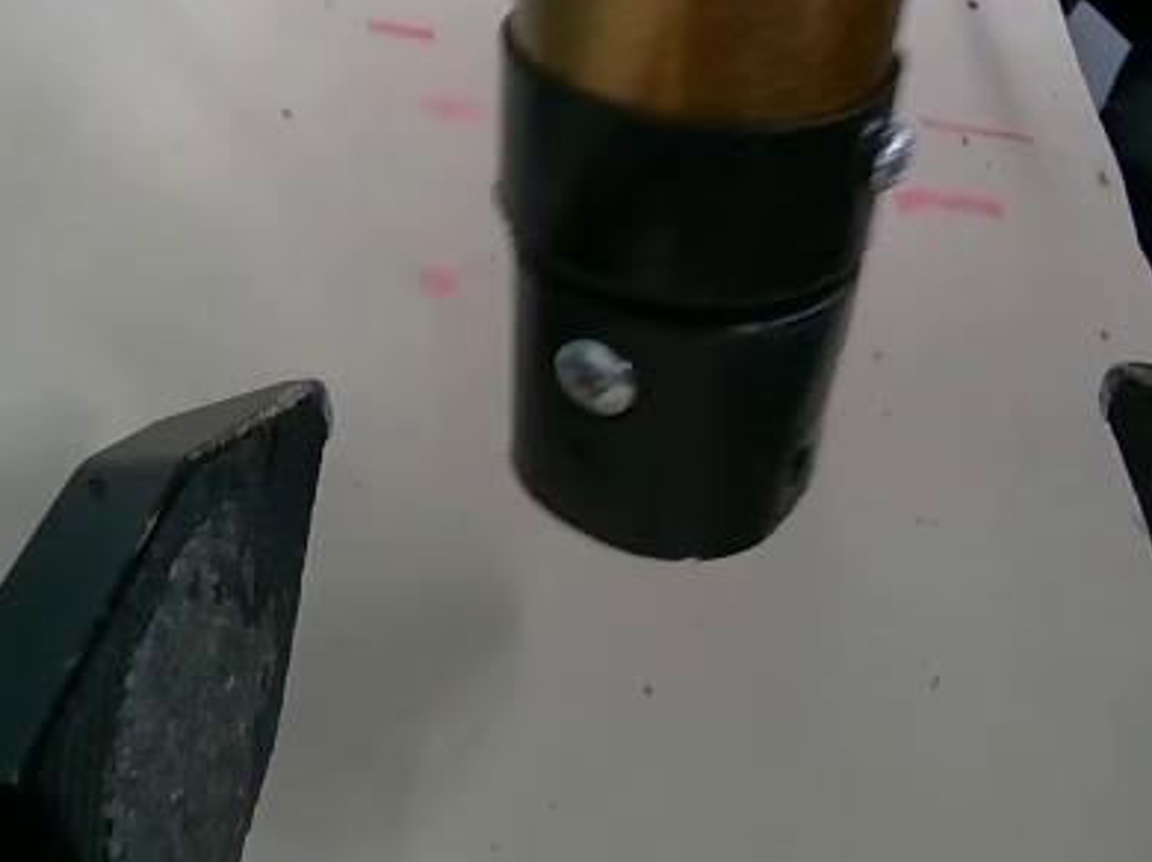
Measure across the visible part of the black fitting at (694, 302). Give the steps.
Real span ≈ 2.4 cm
Endpoints: (518, 284), (847, 319)
Apparent span = √((847 − 518)² + (319 − 284)²) = 331 px
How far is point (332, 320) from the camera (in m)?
0.155
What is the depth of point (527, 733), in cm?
12.8
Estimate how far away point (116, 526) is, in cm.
6.8
